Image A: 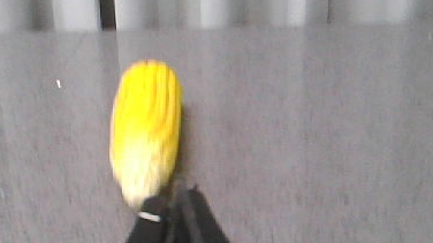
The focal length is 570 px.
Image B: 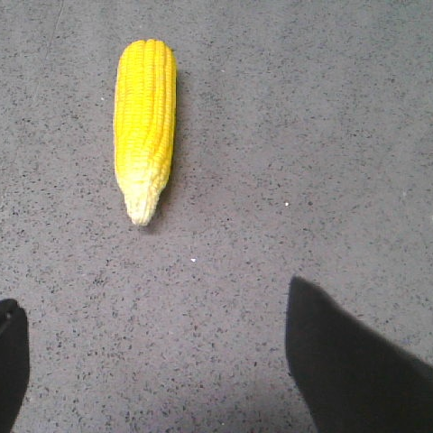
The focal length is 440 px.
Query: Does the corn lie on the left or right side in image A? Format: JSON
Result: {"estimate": "left"}
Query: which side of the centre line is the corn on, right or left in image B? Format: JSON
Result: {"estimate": "left"}
